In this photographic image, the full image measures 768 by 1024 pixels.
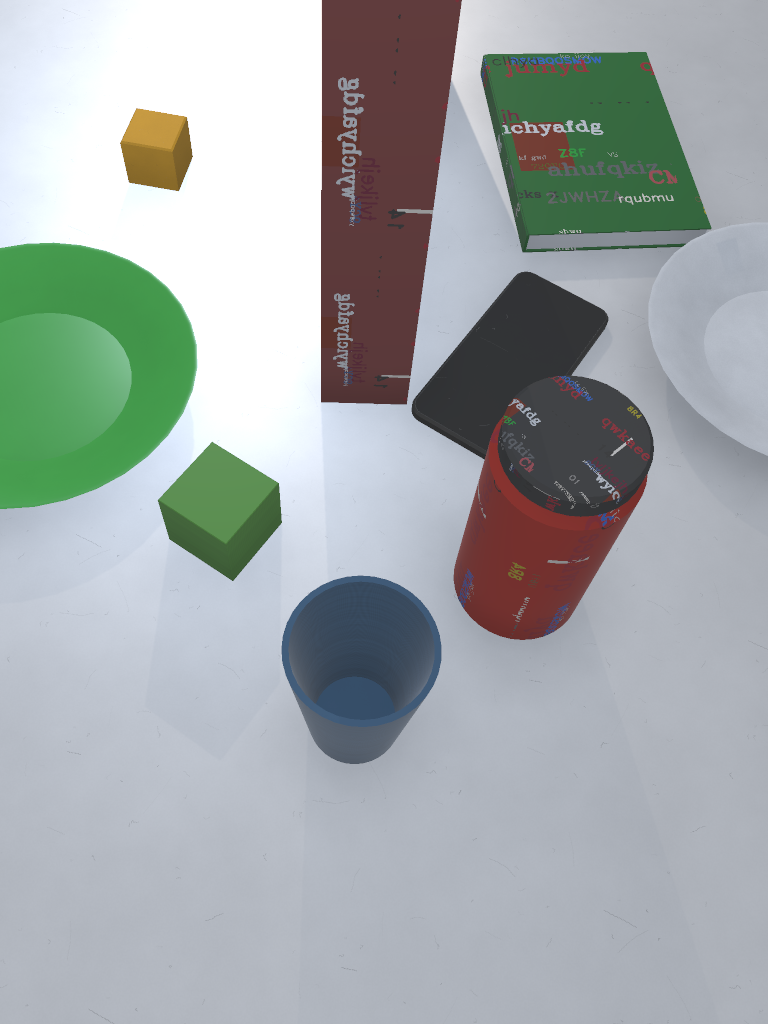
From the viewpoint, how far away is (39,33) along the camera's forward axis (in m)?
0.742

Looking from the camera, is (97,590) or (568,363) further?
(568,363)

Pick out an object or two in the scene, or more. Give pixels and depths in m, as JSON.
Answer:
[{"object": "block", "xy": [221, 510], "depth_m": 0.494}]

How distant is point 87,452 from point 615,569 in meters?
0.312

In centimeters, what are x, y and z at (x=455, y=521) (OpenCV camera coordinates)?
(4.2, 0.6, 55.1)

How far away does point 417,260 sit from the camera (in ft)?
1.574

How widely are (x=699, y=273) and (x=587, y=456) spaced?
305mm

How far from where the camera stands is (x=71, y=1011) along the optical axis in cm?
41.9

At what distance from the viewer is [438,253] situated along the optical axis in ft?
2.143

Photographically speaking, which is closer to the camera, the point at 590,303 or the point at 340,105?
the point at 340,105

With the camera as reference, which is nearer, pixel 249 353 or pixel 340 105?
pixel 340 105

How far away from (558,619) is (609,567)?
64 mm

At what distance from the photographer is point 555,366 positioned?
60.1 cm

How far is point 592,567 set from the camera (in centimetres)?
44.7

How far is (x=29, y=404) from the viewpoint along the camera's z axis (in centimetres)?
56.8

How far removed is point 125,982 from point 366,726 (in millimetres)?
169

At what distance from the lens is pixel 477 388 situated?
589 mm

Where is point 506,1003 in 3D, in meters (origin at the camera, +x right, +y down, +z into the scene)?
(0.056, 0.223, 0.431)
